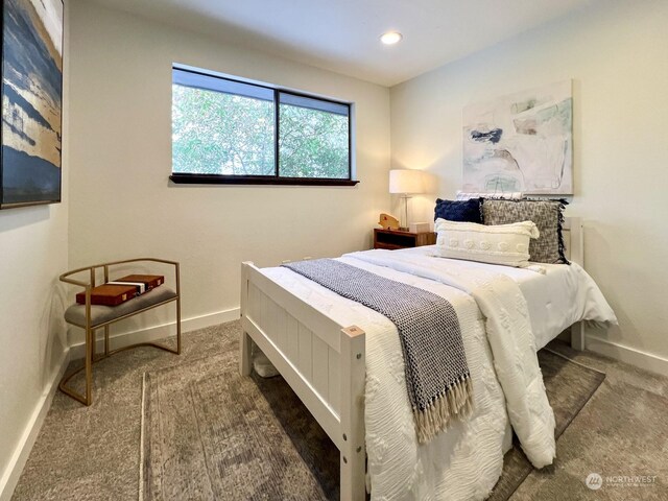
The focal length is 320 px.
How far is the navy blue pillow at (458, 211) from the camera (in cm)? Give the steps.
Edge pixels: (434, 211), (482, 211)
True size ≈ 36.0 cm
Apparent size = 482 - 434 = 48 px
Distance from the camera = focal length * true size / apparent size = 320 * 36.0 / 48 = 240.0 cm
